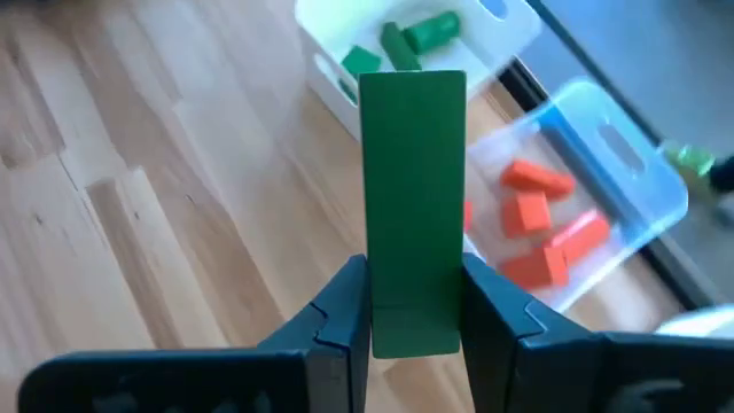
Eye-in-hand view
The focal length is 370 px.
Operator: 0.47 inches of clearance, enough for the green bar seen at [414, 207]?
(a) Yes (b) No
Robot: (b) No
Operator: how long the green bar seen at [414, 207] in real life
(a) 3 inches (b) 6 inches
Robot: (a) 3 inches
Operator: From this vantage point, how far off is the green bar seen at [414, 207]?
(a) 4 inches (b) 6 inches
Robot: (a) 4 inches
